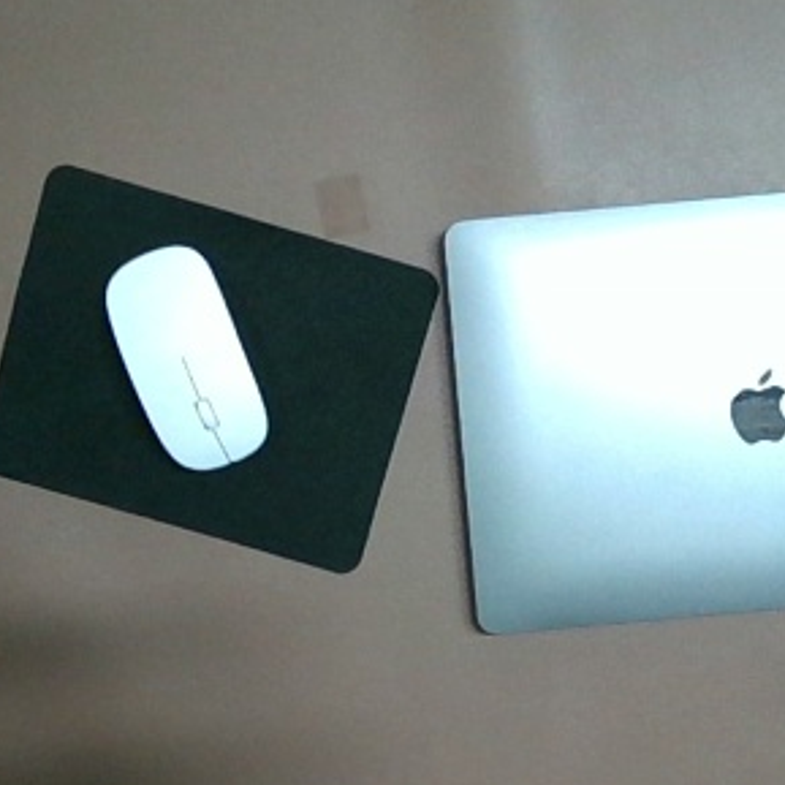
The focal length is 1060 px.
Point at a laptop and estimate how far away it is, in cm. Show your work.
Location: (764, 400)
Endpoints: (740, 199), (776, 608)
Size in the image = sqrt((776 - 740)^2 + (608 - 199)^2) = 411 px
Real size ≈ 20.9 cm
Depth = focal length * real size / size in the image = 1060 * 20.9 / 411 = 53.9 cm
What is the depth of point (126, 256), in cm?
52.9
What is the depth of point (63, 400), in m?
0.537
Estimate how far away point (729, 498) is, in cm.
54.1
